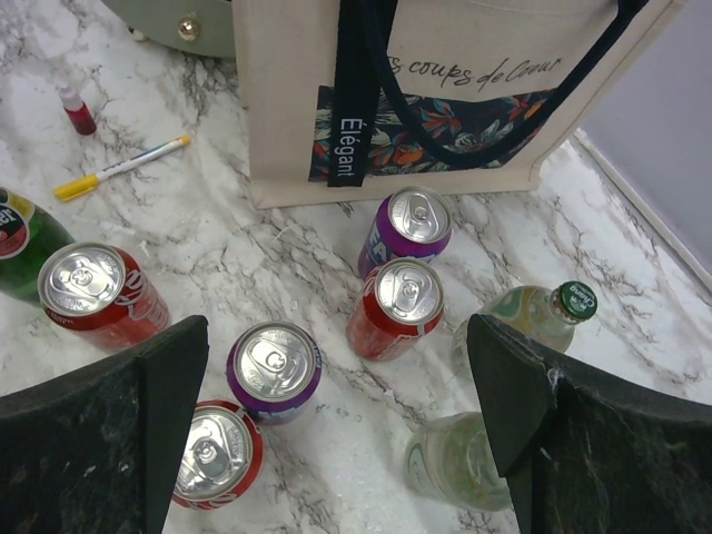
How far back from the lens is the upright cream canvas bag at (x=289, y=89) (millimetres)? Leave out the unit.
339
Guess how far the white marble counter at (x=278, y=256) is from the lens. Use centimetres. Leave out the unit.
44.5
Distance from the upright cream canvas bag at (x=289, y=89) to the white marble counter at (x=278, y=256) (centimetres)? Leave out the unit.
16.7
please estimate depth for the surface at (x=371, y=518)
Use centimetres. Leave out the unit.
36.6
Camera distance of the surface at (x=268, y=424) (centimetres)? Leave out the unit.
34.7
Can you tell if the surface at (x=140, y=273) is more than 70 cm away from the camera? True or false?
false
